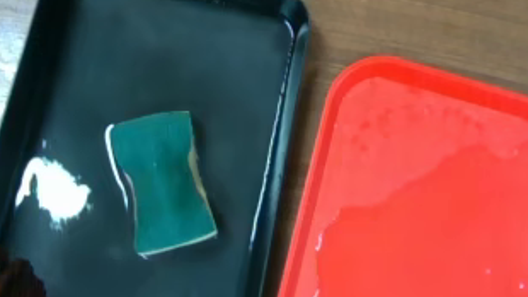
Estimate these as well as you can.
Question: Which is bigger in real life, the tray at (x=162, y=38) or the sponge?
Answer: the tray

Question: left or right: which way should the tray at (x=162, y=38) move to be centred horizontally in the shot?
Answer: right

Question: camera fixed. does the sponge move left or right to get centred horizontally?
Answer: right

